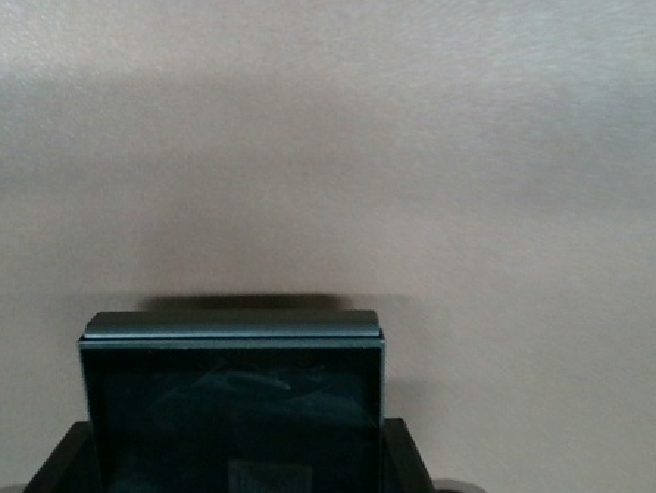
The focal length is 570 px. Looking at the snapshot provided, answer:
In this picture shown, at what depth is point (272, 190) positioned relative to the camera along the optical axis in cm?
14.7

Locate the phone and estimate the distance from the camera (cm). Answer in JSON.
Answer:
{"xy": [230, 443], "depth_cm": 13.6}

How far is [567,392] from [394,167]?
82 mm

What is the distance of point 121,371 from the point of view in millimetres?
130

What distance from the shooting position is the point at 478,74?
0.141 metres

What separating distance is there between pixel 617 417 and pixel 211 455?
0.378ft

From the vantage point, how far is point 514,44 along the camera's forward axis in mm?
139

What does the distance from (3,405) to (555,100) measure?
174mm

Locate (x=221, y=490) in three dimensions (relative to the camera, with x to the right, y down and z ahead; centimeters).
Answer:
(-2.6, 6.0, 13.9)

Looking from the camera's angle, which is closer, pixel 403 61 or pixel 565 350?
pixel 403 61

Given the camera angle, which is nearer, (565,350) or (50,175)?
(50,175)

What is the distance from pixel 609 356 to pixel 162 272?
0.410 feet

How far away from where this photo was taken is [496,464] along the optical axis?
0.567 feet

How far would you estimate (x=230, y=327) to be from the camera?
13.2 centimetres

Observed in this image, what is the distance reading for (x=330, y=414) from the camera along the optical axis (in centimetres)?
13.5

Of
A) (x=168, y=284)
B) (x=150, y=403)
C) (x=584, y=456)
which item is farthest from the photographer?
(x=584, y=456)

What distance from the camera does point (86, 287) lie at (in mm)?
152

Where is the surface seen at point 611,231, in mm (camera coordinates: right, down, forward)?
(73, -4, 154)
